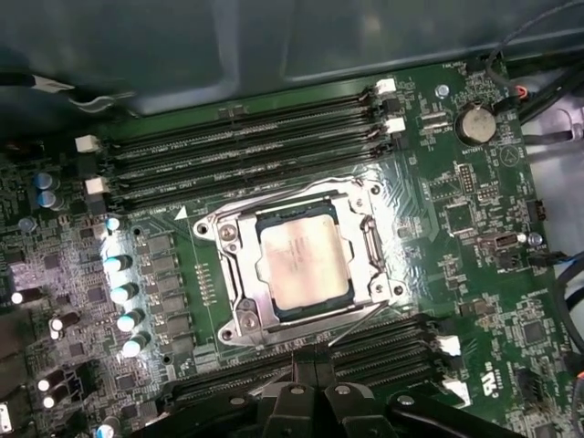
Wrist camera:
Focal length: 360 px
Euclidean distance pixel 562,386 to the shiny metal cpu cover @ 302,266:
0.170 metres
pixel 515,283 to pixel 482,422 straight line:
0.136 metres
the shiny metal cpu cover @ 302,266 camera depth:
0.183 metres
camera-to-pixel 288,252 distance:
0.183 metres
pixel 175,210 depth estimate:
0.185 metres
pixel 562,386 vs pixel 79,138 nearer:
Pixel 79,138
